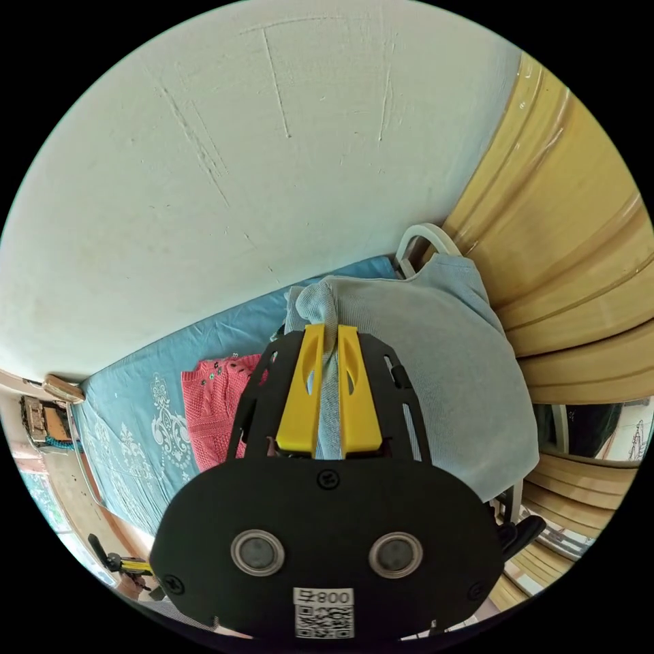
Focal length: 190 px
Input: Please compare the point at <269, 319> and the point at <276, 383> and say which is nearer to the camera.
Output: The point at <276, 383> is nearer.
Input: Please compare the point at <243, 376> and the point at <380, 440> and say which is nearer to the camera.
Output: The point at <380, 440> is nearer.
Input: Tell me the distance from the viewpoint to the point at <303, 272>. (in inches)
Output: Around 23.1 inches.
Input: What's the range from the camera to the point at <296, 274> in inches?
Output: The point at <296, 274> sits about 23.1 inches away.
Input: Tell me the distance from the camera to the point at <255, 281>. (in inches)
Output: That's 22.3 inches.
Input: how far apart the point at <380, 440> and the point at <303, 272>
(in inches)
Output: About 23.0 inches, straight-line.
